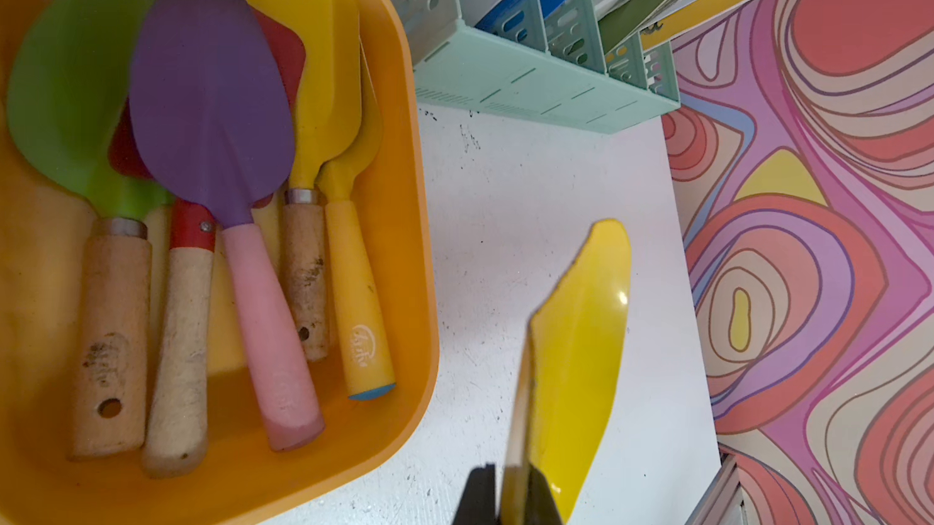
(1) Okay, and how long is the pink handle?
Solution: 10.1cm
